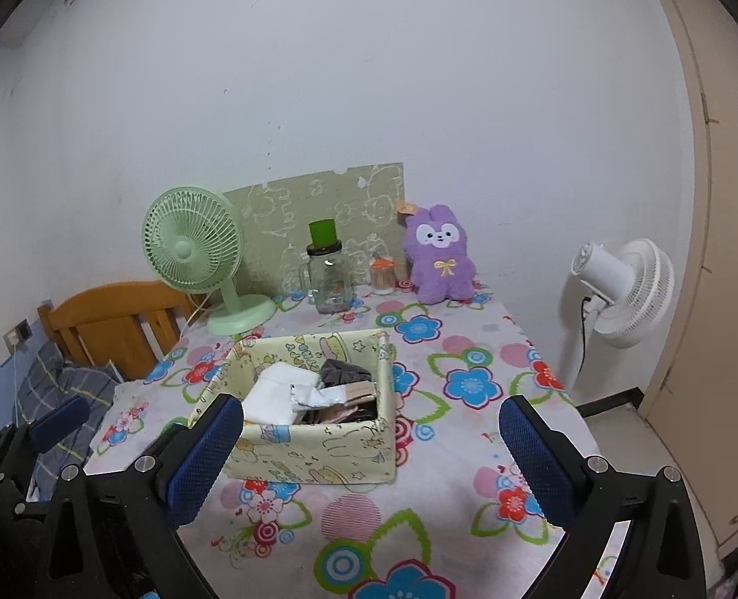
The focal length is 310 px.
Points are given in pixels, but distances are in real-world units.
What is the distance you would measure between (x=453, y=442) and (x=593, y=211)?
30.06 inches

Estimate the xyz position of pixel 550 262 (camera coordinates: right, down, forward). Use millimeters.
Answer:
(495, -106, 739)

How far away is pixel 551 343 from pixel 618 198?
50.5 centimetres

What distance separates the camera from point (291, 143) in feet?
2.051

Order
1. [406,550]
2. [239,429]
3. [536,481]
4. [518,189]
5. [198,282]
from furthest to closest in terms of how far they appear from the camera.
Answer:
[518,189] → [198,282] → [406,550] → [239,429] → [536,481]

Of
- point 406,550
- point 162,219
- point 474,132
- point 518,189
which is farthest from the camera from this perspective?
point 518,189

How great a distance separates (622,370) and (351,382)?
4.006 ft

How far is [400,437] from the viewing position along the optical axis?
33.0 centimetres

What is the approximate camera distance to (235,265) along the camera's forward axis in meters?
0.551

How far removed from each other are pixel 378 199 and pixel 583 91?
2.160 feet

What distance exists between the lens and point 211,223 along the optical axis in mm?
483

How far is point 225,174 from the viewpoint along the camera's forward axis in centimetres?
64.8

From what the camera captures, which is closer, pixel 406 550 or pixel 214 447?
pixel 214 447

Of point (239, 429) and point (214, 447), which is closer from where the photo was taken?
point (214, 447)

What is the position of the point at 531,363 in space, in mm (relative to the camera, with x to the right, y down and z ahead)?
(243, 93, 409)

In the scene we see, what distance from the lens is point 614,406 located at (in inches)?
39.81

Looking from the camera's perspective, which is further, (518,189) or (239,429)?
(518,189)

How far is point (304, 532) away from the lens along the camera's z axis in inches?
9.02

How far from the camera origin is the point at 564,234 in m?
0.706

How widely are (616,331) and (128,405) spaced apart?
1.032 meters

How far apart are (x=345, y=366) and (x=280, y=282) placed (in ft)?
1.568

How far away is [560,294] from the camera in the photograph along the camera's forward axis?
778 millimetres

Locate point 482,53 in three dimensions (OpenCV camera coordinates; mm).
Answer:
(264, -583, 522)
